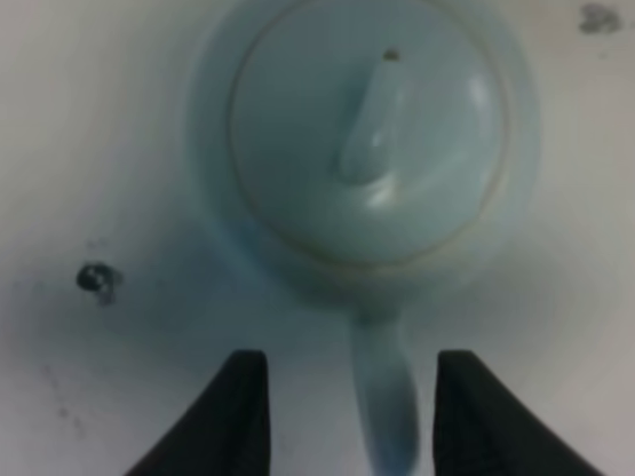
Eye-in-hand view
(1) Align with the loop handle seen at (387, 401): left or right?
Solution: right
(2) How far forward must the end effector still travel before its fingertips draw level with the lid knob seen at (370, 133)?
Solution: about 8.0 cm
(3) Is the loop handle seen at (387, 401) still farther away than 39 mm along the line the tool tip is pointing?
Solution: yes
